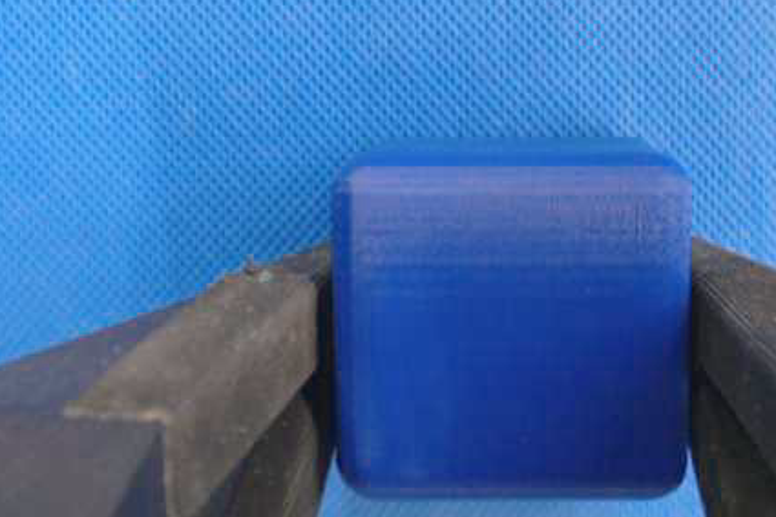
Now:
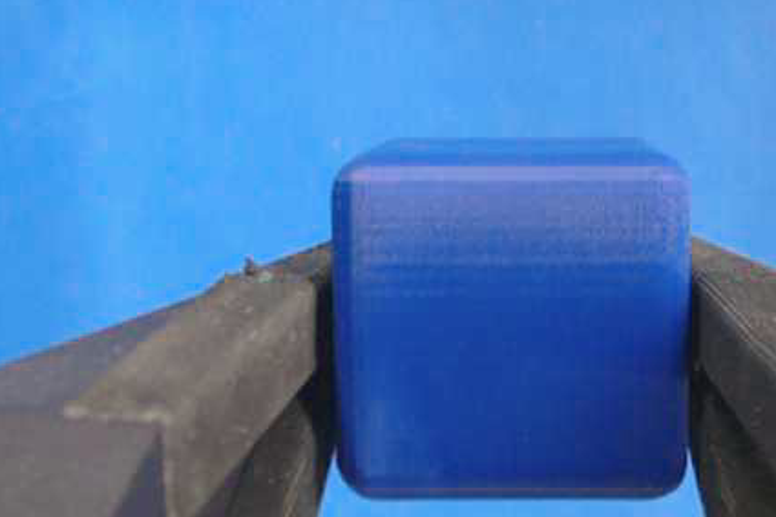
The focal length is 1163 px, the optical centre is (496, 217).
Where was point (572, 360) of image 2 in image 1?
moved
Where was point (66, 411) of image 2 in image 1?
on the gripper
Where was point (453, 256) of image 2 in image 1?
moved
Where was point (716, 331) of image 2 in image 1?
on the gripper
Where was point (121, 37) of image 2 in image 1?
out of view
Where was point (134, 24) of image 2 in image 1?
out of view
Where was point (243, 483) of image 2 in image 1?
on the gripper
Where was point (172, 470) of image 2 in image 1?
on the gripper
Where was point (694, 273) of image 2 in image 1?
on the gripper
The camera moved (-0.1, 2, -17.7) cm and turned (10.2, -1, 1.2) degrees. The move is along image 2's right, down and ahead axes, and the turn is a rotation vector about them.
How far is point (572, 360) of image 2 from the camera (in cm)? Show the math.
Same point in image 1: it moved, so can't triangulate
Depth ≈ 13.6 cm
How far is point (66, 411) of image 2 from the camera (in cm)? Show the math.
Same point in image 1: it moves with the camera, so can't triangulate
Depth ≈ 9.6 cm
